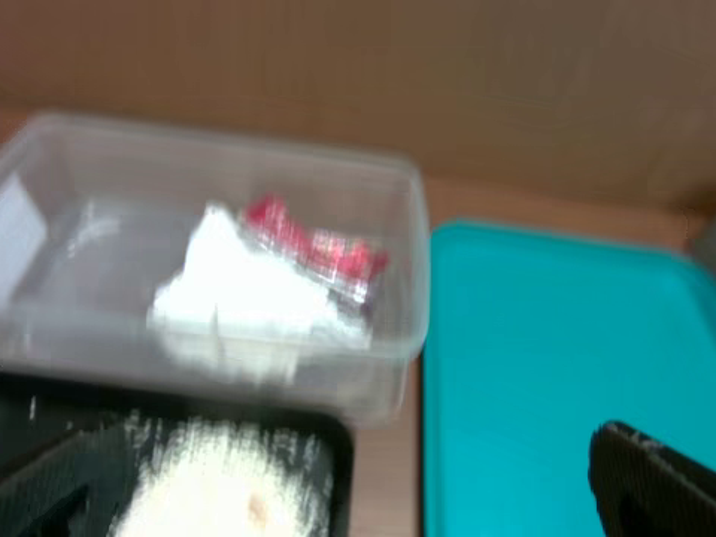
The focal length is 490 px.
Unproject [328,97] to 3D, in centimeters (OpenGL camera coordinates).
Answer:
(-3.1, 18.4, -52.2)

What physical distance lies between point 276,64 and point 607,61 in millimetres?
328

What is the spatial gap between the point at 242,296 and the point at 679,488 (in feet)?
1.124

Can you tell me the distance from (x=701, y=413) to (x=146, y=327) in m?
0.446

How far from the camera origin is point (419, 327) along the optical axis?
0.305m

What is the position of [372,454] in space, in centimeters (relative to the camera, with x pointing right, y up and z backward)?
(1.1, -13.7, -35.6)

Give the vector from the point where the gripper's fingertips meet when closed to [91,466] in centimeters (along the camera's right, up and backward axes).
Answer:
(-4.6, 0.0, 1.3)

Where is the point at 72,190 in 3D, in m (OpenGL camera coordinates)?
(-0.254, 0.070, -0.431)

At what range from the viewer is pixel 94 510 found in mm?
84

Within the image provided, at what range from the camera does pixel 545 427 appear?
38.3cm

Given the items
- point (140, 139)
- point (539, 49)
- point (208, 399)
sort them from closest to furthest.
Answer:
1. point (208, 399)
2. point (140, 139)
3. point (539, 49)

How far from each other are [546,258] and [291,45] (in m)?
0.339

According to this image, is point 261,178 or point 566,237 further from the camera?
point 566,237

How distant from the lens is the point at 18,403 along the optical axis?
1.121ft

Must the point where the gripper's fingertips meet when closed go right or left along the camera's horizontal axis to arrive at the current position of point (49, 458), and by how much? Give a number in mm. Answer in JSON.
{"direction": "left", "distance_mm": 46}

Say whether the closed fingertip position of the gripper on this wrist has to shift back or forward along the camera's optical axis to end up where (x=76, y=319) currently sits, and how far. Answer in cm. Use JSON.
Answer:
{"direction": "forward", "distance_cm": 18.9}

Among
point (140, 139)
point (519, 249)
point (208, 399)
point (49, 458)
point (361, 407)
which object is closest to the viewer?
point (49, 458)

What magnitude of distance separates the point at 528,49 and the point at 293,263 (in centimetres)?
30.5

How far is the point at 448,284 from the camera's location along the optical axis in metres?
0.468

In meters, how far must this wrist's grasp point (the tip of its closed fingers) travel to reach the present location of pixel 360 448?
0.281

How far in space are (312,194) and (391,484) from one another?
243 mm

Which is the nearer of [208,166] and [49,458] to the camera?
[49,458]

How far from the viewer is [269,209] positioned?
16.22 inches

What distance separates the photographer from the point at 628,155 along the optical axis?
544 millimetres

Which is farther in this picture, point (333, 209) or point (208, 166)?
point (333, 209)

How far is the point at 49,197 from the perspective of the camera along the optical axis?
40.6 centimetres

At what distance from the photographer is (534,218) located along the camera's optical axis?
55.0 centimetres
